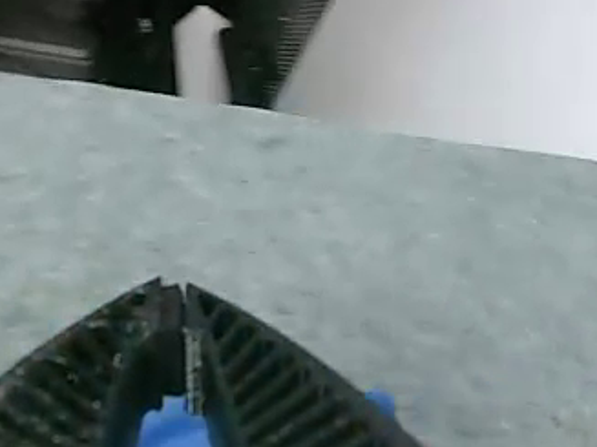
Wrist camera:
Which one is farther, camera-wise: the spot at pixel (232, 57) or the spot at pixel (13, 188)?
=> spot at pixel (232, 57)
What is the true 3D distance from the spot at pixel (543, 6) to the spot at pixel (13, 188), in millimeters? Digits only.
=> 495
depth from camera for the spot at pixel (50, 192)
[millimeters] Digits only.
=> 414
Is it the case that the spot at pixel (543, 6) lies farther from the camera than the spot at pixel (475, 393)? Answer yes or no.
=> Yes
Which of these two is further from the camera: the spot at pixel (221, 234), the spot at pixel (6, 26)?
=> spot at pixel (6, 26)
